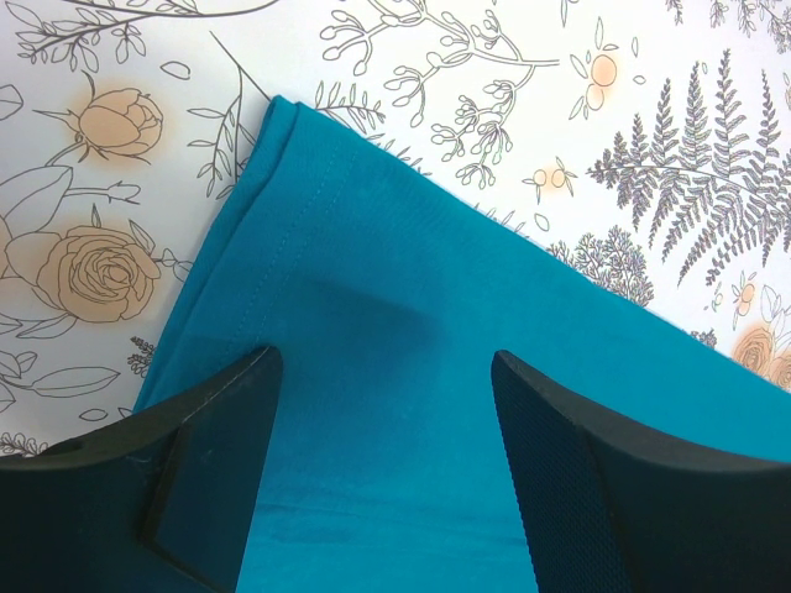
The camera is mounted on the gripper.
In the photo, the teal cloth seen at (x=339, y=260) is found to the left of the gripper.
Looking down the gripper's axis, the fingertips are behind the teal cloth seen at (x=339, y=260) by 1 inch.
